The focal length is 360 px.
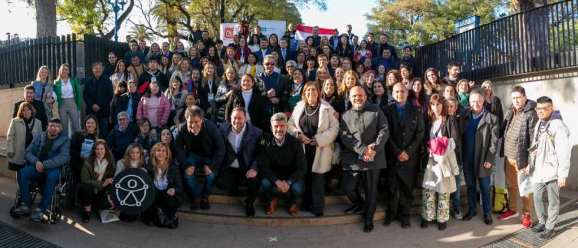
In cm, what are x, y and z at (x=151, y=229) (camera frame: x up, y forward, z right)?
(-142, 491, -185)

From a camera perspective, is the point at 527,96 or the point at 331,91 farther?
the point at 527,96

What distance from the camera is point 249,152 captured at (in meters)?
5.34

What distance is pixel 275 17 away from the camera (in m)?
27.9

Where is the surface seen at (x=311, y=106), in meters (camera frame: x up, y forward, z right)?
(0.25, 5.28, 0.32)

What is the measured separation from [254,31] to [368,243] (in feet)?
26.4

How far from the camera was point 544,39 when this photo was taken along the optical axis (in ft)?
25.0

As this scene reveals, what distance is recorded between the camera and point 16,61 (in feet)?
35.3

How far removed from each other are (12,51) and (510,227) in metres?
13.2

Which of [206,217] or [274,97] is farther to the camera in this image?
[274,97]

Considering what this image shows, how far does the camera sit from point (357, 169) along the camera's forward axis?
503 centimetres

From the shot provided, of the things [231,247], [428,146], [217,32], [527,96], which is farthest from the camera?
[217,32]

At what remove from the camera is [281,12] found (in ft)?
91.9

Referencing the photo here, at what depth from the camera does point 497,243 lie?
15.1 feet

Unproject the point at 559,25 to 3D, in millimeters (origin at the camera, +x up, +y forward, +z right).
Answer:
(1971, 7297, 5417)

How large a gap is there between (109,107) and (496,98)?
7324 mm

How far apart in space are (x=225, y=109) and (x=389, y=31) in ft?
109

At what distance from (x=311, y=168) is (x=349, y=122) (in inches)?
34.9

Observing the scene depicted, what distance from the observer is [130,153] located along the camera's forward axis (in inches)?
201

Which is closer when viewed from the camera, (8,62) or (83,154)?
(83,154)

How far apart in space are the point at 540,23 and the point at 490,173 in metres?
4.51

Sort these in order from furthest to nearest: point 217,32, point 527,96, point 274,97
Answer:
point 217,32, point 527,96, point 274,97

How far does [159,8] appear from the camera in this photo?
89.2 ft
